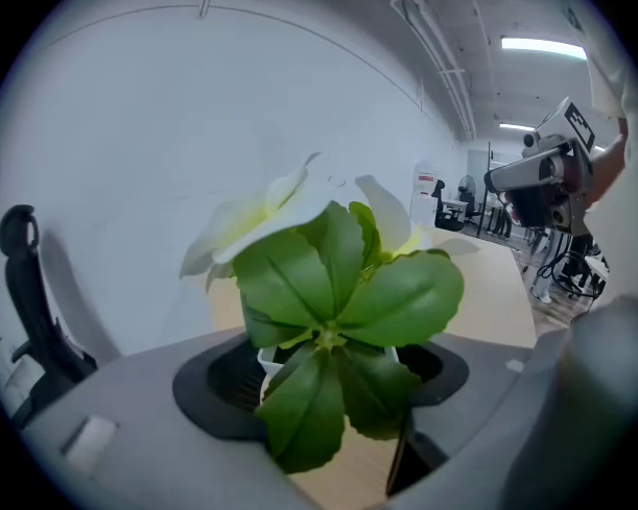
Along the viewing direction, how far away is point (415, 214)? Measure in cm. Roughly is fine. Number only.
185
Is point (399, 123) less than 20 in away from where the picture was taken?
No.
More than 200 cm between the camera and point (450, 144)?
Yes.
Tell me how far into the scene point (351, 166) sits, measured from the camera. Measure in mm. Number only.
1034
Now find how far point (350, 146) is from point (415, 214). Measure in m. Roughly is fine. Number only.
1.39
